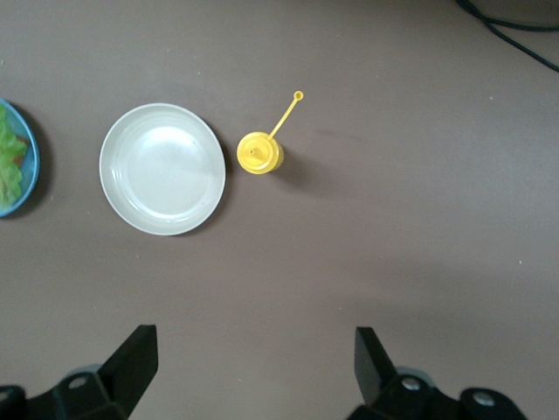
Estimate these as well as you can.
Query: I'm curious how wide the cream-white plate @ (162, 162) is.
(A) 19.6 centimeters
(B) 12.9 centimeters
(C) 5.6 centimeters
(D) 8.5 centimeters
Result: A
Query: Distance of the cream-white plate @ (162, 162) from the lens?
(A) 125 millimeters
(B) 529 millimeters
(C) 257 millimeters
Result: B
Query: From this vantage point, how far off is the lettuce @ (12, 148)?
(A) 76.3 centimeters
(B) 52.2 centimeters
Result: B
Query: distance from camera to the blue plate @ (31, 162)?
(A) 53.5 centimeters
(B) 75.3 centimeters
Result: A
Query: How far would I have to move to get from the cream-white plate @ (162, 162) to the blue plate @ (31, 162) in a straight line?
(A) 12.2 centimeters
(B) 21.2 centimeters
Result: B
